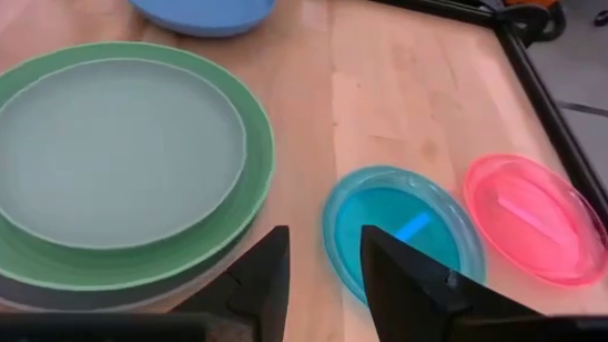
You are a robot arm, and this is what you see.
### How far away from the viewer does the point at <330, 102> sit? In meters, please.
0.433 m

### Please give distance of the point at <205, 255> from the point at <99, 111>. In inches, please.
7.6 in

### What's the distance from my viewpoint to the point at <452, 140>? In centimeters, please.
44.5 cm

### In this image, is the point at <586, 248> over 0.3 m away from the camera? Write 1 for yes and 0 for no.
1

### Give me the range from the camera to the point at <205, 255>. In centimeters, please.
24.6 cm

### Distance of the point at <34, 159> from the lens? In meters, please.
0.287 m

